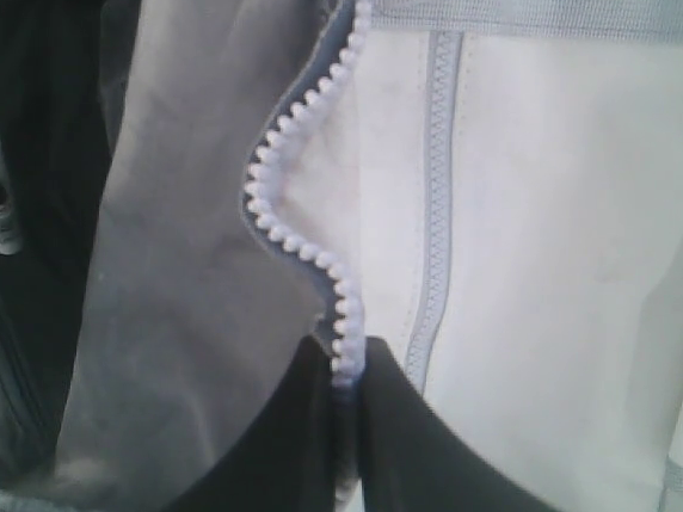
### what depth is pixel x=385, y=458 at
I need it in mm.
The camera is 77 mm from pixel x=385, y=458.

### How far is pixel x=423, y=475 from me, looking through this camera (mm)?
Estimated at 71 mm.

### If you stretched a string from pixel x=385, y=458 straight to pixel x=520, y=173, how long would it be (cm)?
My estimate is 14.8 cm.

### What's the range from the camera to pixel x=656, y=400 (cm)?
Close to 21.1 cm.

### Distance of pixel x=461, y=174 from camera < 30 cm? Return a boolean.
true

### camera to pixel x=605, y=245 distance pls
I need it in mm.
I'd estimate 205 mm.

